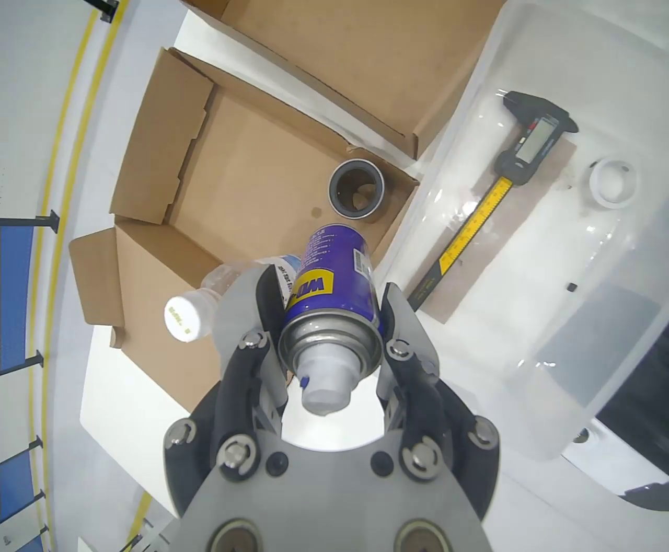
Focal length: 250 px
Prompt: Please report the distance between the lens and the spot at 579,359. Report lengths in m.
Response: 0.247 m

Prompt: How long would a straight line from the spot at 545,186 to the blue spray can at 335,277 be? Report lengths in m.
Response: 0.254 m

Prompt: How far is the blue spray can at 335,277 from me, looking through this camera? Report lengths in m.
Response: 0.116 m

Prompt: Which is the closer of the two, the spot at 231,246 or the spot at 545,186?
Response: the spot at 545,186

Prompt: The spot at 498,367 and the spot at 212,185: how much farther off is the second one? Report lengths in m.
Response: 0.061 m

